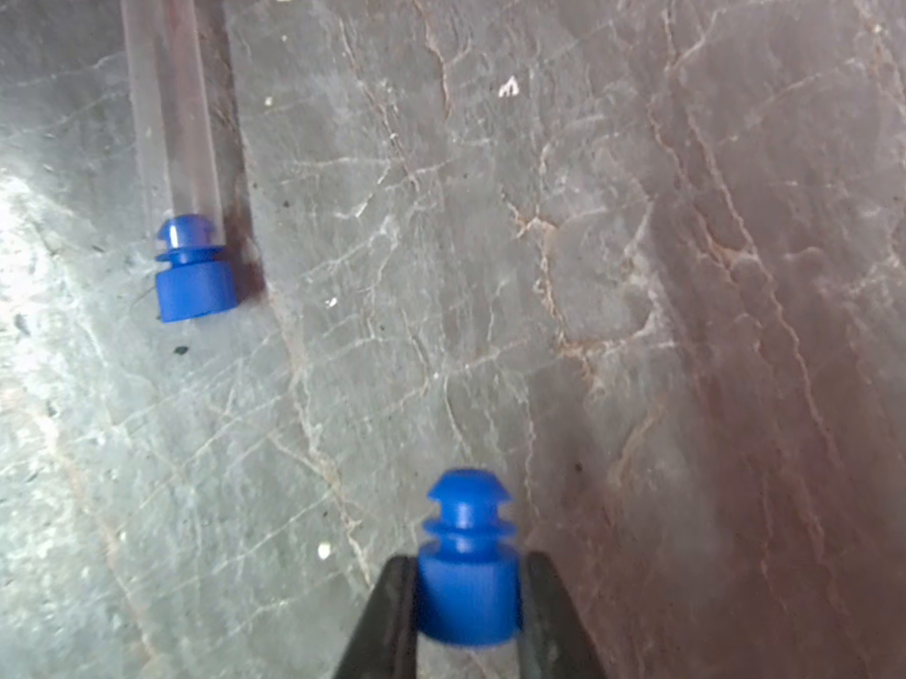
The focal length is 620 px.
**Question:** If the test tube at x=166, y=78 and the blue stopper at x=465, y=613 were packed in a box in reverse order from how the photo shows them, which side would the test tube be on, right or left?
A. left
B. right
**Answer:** B.

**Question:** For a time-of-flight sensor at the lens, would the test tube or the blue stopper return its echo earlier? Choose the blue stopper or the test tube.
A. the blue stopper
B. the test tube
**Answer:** A.

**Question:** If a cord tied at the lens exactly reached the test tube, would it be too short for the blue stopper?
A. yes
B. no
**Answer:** B.

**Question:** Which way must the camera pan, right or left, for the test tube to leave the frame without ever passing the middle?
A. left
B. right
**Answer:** B.

